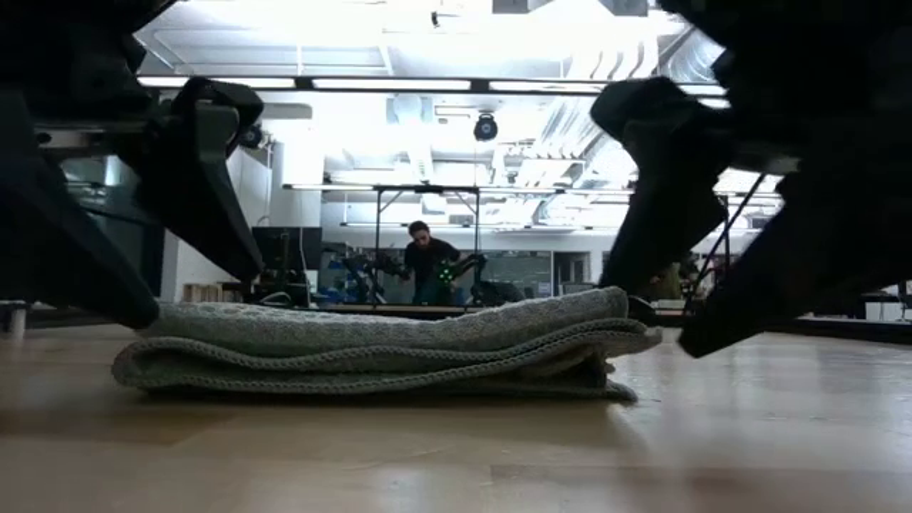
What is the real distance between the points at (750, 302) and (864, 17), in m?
0.09
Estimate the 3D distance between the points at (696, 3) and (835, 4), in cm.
4.0
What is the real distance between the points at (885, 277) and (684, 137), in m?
0.09
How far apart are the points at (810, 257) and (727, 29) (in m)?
0.09
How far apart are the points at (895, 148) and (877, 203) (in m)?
0.03
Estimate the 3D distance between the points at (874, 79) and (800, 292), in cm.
6.8
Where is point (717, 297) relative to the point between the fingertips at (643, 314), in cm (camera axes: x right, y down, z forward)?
1.3, -0.9, -2.6
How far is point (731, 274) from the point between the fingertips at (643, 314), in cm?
3.6
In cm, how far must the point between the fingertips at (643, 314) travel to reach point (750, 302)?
3.7
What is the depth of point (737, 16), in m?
0.15
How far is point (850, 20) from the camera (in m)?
0.13
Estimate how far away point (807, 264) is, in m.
0.14
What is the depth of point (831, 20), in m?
0.14
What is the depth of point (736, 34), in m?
0.17
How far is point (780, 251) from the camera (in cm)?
13.9
